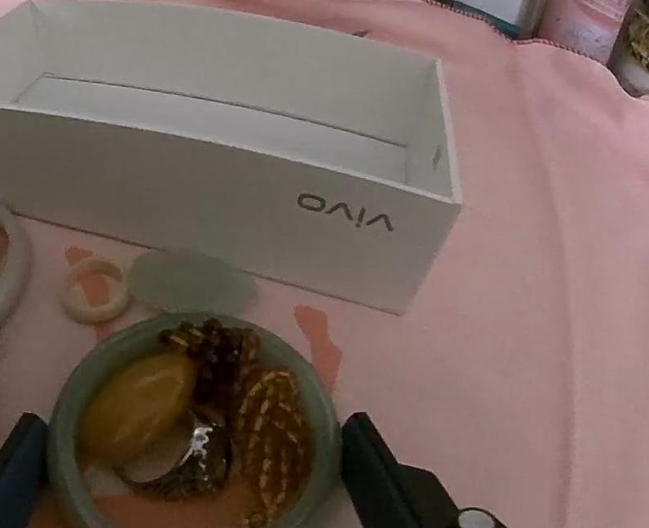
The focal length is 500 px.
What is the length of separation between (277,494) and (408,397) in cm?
4.9

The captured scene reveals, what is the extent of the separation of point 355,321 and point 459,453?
0.164 ft

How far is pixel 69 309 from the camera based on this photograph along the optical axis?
132 millimetres

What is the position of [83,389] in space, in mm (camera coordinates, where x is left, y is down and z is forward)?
(57, 30, 107)

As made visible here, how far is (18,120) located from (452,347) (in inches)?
5.76

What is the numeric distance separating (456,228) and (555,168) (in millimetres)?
92

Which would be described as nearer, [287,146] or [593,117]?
[287,146]

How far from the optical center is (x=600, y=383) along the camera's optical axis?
0.15 metres

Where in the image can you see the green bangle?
[192,443]

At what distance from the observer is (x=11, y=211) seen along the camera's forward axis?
5.79 inches

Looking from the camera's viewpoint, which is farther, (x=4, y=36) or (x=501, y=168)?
(x=501, y=168)

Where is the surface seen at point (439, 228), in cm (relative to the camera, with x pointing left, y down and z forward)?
(-3.1, -0.9, 13.0)

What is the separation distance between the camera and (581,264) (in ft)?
0.63

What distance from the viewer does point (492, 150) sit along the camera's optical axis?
0.23 metres

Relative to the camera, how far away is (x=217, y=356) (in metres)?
0.12

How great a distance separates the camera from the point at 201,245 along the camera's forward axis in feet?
0.48

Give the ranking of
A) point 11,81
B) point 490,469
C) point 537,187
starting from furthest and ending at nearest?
1. point 537,187
2. point 11,81
3. point 490,469

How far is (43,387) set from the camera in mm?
115
